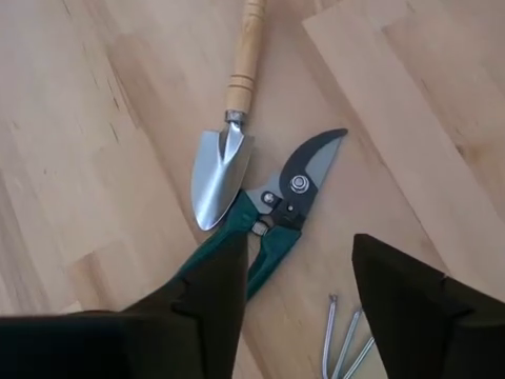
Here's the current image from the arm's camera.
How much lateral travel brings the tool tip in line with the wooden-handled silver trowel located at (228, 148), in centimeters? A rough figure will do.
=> left by 4
